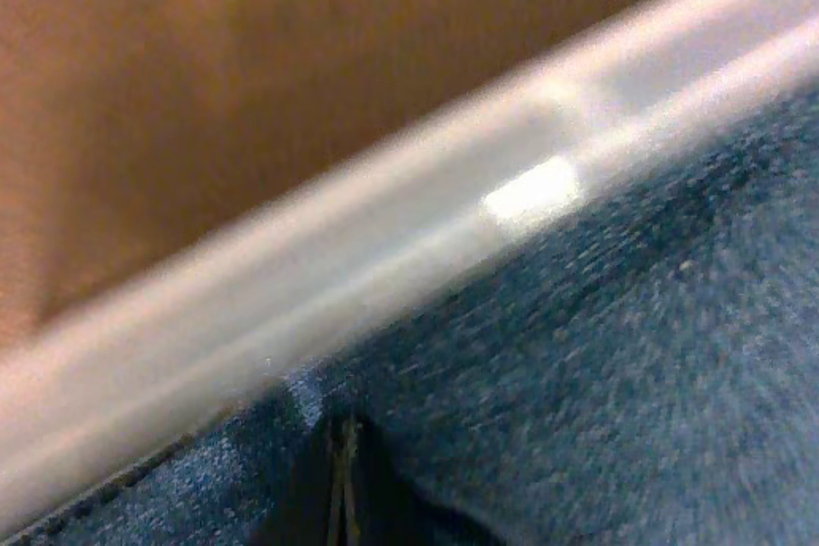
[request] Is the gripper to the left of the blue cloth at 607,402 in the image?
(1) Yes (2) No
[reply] 1
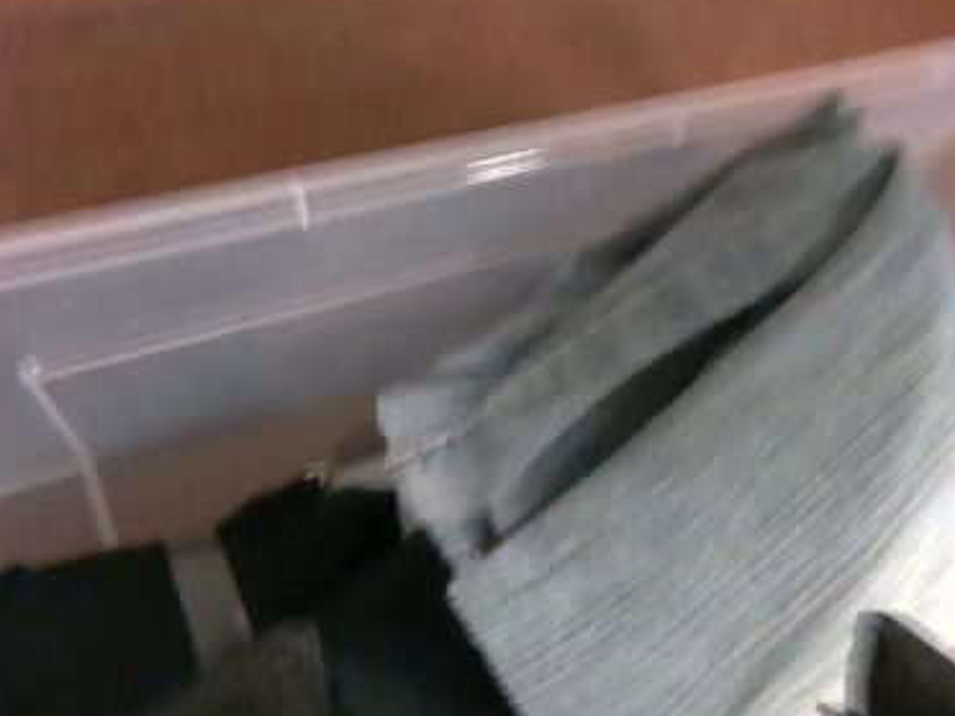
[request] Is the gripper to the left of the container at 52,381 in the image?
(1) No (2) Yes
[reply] 1
